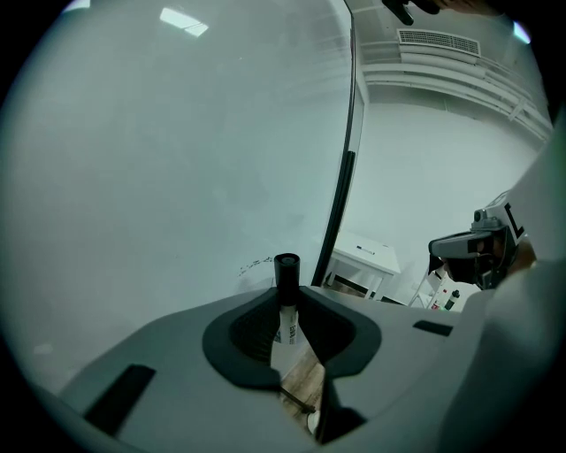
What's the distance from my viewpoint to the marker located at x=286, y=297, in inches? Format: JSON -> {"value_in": 3.8}
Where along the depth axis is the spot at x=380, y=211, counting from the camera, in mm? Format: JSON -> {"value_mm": 1386}
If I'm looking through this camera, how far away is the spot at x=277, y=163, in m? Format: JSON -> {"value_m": 0.107}
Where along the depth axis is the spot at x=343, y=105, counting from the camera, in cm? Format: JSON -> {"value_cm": 17.5}
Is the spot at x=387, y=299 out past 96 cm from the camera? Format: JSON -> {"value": true}
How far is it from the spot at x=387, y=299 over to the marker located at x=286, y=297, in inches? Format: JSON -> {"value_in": 82.2}
